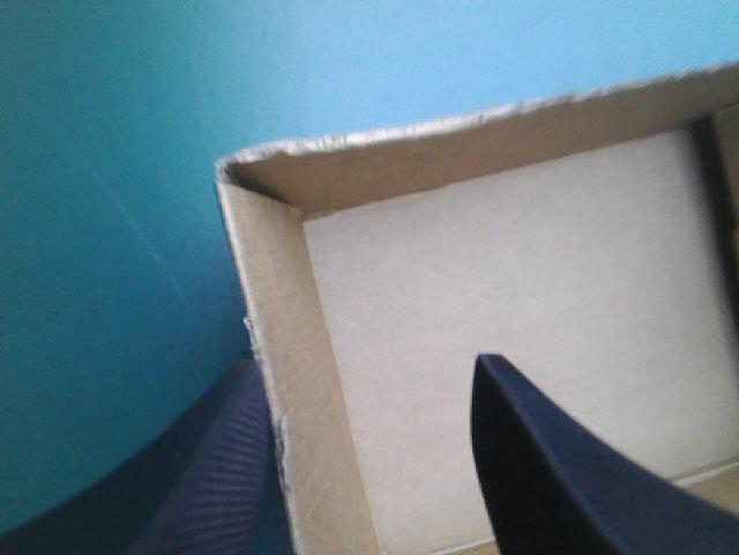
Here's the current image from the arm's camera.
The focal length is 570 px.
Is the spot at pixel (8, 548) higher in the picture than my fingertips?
No.

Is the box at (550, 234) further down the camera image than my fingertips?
No.

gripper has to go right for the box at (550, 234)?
Yes.

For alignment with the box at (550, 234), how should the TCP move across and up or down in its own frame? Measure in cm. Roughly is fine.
You'd move 10 centimeters right and 3 centimeters down.

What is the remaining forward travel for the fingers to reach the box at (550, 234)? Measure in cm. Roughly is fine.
18 centimeters from the fingertips.

